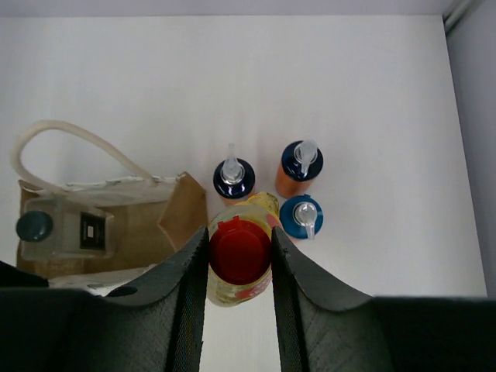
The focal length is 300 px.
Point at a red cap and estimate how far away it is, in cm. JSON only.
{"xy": [240, 244], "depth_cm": 12.8}
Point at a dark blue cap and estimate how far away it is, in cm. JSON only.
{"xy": [35, 224], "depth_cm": 33.9}
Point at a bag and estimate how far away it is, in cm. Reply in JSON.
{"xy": [152, 215], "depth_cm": 51.7}
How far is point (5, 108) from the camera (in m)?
0.573
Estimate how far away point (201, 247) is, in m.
0.116
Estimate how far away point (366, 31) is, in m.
0.599
